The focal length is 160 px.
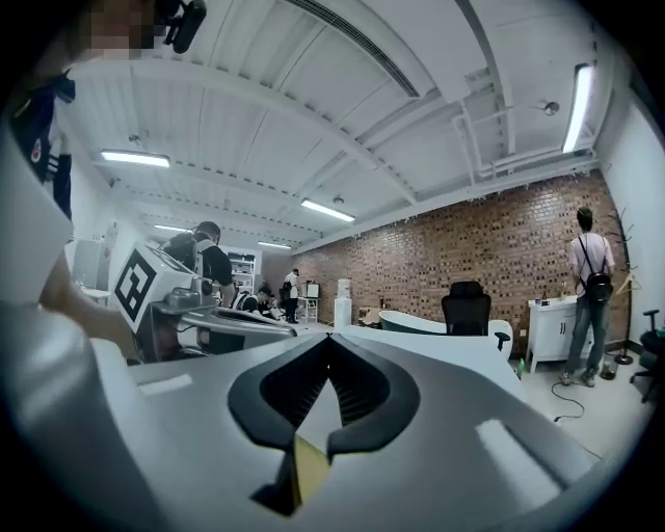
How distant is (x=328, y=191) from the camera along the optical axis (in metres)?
2.992

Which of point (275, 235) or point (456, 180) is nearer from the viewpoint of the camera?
point (456, 180)

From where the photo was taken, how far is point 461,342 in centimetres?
31.2

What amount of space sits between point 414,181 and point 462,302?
88.62 inches

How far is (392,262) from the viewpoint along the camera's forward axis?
3.186 meters

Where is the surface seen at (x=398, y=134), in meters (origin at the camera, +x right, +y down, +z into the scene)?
(0.860, -1.657, 1.590)

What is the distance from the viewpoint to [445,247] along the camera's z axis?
234.9cm

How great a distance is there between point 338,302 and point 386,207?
99.89 inches

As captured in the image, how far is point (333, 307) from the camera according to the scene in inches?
178.42

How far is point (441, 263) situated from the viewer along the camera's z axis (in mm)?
2388

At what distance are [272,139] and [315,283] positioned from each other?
4.313m

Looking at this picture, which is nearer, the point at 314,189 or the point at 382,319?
the point at 382,319

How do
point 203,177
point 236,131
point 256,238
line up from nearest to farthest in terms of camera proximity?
point 236,131, point 203,177, point 256,238

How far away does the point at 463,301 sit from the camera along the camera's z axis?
130.3 cm

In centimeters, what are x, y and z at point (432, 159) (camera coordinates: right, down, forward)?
(154.3, -158.5, 188.8)

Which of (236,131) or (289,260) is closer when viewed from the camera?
(236,131)

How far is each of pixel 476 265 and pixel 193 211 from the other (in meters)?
6.066

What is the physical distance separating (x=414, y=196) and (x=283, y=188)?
262.2cm

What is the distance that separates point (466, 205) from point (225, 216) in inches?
211.00

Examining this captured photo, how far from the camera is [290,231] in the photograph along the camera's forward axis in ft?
15.930

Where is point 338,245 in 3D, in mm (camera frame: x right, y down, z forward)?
(200, -531, 4697)

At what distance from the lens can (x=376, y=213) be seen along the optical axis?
3.643 metres

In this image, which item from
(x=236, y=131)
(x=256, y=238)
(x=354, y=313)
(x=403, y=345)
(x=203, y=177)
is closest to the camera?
(x=403, y=345)
